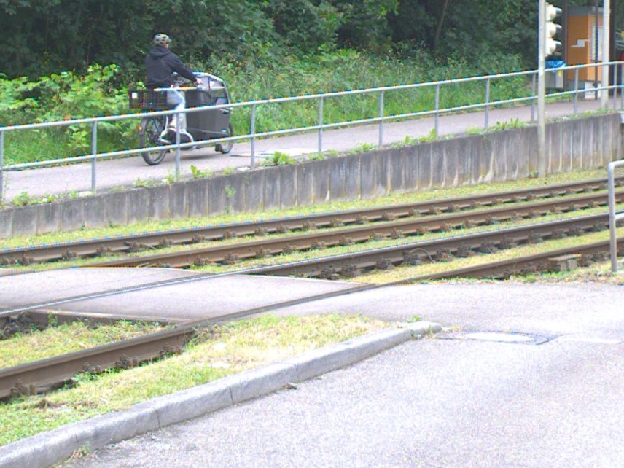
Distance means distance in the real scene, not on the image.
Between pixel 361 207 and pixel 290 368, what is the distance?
20.3 m

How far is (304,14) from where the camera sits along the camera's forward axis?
46473 millimetres

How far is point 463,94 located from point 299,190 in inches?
511

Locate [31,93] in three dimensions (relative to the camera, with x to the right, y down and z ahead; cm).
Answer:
(-400, -199, 3561)

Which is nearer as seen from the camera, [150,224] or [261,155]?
[150,224]

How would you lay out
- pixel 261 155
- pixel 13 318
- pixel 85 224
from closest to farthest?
pixel 13 318 → pixel 85 224 → pixel 261 155

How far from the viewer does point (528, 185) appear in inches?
1539

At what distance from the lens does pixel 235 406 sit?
12.9 m

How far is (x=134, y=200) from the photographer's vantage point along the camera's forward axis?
30040mm

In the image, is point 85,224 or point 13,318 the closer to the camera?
point 13,318

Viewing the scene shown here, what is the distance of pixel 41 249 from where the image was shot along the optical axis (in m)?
24.9

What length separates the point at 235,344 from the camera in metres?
15.8

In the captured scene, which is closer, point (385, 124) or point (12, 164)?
point (12, 164)

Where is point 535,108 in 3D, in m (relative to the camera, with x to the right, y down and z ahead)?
(4.24, -2.36, 47.30)

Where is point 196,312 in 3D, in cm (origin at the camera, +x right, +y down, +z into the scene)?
(-83, 56, 1793)

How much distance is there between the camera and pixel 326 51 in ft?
151

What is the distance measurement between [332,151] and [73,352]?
18.8m

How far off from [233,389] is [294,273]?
30.8 feet

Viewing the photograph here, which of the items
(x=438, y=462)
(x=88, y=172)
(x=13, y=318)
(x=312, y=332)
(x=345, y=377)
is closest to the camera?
(x=438, y=462)

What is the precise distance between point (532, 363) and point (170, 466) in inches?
180

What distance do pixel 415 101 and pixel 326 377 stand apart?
3031 cm

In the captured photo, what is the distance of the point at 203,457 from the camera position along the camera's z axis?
1121 cm

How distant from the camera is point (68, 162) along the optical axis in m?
28.9
